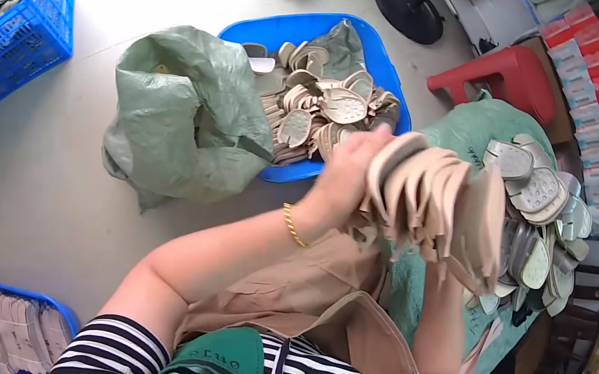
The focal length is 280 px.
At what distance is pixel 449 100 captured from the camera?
108.1cm

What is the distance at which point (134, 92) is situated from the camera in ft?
1.035

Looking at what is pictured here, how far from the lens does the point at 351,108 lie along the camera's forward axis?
2.579ft

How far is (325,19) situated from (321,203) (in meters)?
0.847

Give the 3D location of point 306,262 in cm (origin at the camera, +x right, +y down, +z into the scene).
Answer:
(1.3, 12.6, 45.5)

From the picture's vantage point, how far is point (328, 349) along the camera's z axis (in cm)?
37.4

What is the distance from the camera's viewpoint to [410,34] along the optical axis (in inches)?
42.91

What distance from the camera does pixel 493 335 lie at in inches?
18.86

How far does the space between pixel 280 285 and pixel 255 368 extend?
0.830ft

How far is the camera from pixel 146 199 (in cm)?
74.1

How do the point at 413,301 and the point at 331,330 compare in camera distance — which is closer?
the point at 331,330

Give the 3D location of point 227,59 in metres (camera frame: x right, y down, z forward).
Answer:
(-0.164, -0.306, 0.598)

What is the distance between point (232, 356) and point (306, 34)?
0.955 meters

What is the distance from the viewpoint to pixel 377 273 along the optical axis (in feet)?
1.583

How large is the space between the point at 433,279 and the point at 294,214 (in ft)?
0.744

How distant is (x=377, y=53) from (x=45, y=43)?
3.952ft

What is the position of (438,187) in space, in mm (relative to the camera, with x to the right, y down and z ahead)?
(116, 0, 213)

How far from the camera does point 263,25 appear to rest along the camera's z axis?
2.633 ft

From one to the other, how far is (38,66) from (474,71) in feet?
5.635
